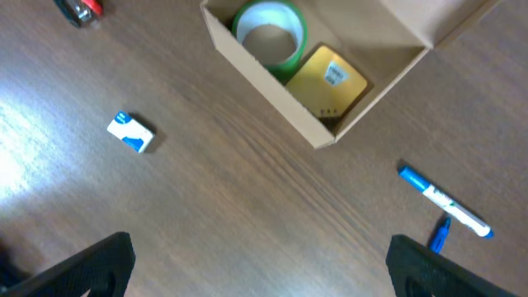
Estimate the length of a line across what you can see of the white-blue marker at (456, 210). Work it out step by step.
Physical size ~ 14.2 cm
Opposite edges: (400, 169), (492, 236)
Size in pixels = sqrt((492 - 400)**2 + (236 - 169)**2) = 114 px
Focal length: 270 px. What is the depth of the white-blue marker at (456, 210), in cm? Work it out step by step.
Depth = focal length * physical size / size in pixels = 270 * 14.2 / 114 = 33.6 cm
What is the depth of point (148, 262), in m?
0.345
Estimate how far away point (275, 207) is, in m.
0.350
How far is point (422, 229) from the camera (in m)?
0.349
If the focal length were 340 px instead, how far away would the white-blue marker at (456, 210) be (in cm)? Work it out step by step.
Depth = focal length * physical size / size in pixels = 340 * 14.2 / 114 = 42.4 cm
